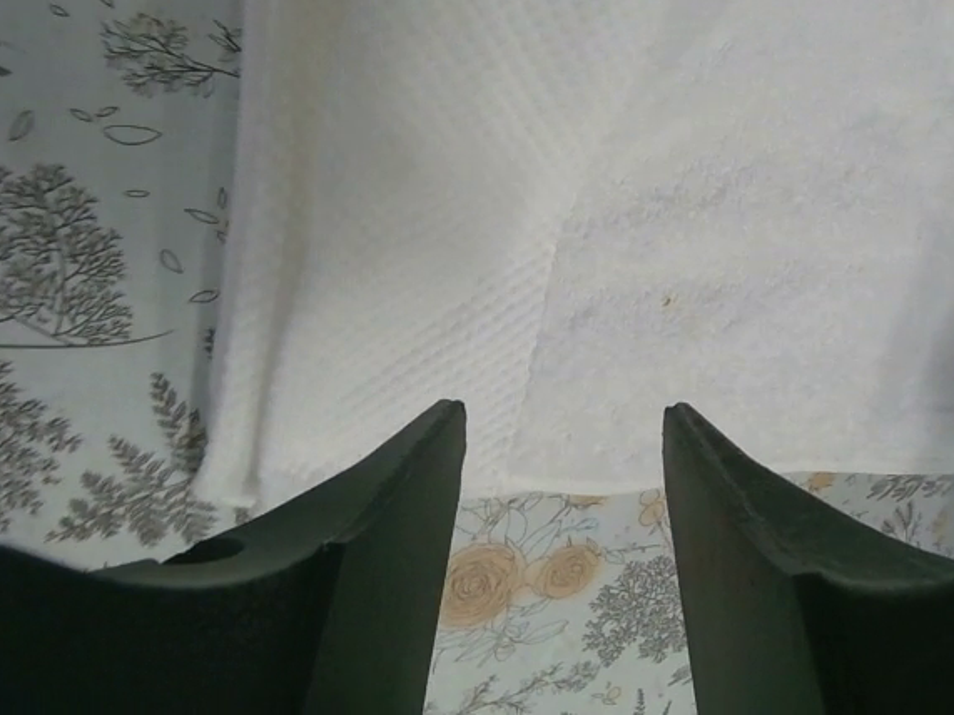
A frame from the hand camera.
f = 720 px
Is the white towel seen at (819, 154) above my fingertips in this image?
Yes.
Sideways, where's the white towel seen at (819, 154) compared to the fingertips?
8.7 cm right, roughly.
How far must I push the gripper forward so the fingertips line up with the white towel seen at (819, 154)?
About 12.2 cm.
